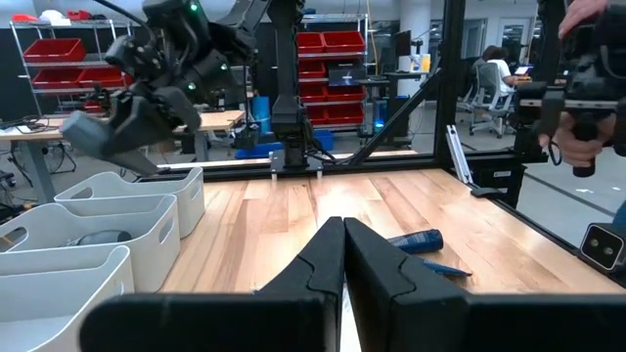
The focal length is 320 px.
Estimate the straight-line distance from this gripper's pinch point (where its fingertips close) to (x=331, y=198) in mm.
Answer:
526

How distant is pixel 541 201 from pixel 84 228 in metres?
2.973

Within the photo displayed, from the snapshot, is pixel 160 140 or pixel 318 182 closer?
pixel 160 140

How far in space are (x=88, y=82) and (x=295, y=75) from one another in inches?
171.15

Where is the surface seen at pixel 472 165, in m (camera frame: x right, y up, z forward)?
(0.386, 0.034, 0.774)

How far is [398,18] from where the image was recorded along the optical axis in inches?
165.39

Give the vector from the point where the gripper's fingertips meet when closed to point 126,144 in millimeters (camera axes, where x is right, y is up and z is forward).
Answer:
(-241, 62, 274)

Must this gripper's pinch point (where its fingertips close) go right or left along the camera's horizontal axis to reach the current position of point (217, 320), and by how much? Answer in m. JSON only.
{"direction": "left", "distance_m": 0.021}

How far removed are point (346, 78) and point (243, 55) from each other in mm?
3237

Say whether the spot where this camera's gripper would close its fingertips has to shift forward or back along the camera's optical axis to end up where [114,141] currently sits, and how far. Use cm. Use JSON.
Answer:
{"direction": "forward", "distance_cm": 26.4}

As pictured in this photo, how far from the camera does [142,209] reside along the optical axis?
0.462 metres

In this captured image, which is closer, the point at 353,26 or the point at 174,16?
the point at 174,16

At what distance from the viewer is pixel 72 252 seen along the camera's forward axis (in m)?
0.326

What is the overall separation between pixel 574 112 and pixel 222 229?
518mm

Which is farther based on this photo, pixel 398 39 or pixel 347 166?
pixel 398 39

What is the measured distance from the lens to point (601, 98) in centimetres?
35.4

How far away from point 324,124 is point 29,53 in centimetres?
366.5

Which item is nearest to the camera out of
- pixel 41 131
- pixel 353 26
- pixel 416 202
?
pixel 416 202

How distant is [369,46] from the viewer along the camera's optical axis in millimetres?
4072

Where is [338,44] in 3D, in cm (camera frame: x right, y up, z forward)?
(27.9, 162.9, 380.2)

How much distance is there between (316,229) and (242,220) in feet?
0.452

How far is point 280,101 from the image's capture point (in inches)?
27.78

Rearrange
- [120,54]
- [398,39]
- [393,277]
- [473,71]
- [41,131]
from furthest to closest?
[473,71] → [398,39] → [41,131] → [120,54] → [393,277]

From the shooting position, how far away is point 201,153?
283.1 centimetres

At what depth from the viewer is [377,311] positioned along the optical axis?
6.8cm

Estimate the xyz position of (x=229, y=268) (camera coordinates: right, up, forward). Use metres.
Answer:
(-0.116, -0.119, 0.423)

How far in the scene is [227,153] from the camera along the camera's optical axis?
3458 mm
